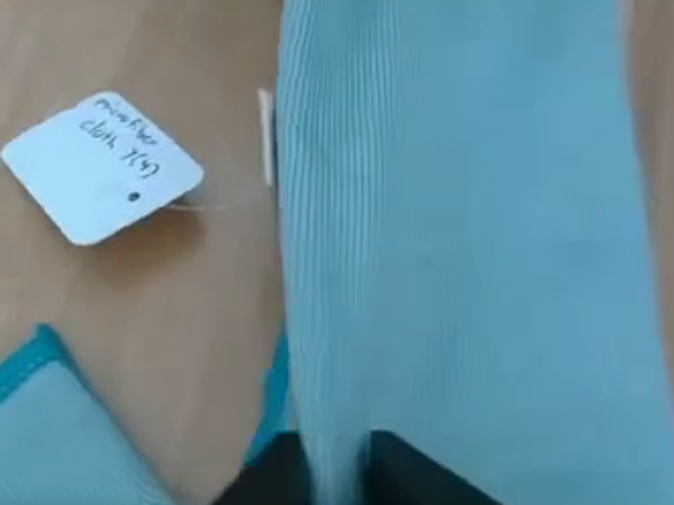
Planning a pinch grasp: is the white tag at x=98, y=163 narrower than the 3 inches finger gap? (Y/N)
Y

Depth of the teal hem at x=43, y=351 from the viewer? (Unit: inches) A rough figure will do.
6 inches from the camera.

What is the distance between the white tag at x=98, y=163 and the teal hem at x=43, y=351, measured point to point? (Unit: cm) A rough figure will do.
Just about 5 centimeters.

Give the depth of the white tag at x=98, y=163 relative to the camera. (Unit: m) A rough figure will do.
I'd say 0.16 meters.

